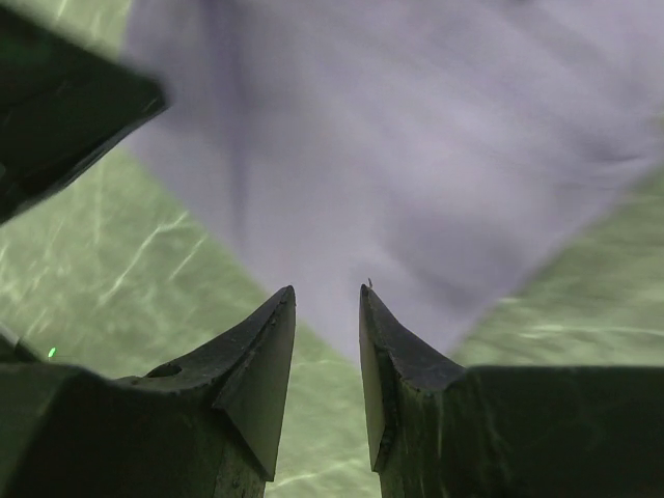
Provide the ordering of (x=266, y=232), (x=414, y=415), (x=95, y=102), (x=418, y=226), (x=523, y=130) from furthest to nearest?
1. (x=266, y=232)
2. (x=418, y=226)
3. (x=523, y=130)
4. (x=95, y=102)
5. (x=414, y=415)

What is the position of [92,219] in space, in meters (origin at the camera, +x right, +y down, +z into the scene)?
(-0.184, -0.020, 0.301)

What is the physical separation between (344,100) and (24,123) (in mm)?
130

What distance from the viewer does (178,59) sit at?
0.757ft

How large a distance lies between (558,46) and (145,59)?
21.9cm

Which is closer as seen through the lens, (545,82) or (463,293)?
(545,82)

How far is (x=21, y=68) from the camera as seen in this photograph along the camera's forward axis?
4.99 inches

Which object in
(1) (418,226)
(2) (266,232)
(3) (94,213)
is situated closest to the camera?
(1) (418,226)

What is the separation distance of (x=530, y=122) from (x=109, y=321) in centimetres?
33.2

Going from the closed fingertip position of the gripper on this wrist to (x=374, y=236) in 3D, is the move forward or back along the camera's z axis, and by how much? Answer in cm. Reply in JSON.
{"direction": "forward", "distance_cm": 6.5}

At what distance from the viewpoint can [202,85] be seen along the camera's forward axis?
0.230 metres

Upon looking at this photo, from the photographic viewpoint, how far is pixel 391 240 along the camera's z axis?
21.1 cm

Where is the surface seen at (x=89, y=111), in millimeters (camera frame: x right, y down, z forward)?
(-90, -49, 146)

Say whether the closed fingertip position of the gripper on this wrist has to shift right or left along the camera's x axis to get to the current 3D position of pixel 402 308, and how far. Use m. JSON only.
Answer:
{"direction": "right", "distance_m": 0.039}

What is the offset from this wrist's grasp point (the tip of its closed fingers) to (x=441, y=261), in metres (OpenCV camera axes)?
(0.056, -0.011, 0.056)

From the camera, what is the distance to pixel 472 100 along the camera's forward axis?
0.179 m

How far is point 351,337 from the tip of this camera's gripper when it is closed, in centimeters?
9.7

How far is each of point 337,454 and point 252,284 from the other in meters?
0.131

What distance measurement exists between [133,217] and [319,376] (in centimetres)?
16.8

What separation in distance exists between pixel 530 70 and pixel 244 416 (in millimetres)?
168

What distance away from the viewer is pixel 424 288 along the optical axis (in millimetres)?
213

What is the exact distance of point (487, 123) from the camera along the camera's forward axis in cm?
17.9

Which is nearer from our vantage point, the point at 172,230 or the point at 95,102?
the point at 95,102

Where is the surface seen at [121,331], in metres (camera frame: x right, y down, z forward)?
(-0.177, 0.069, 0.328)

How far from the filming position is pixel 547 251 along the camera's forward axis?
7.28 inches

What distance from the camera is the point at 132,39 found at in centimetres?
23.9
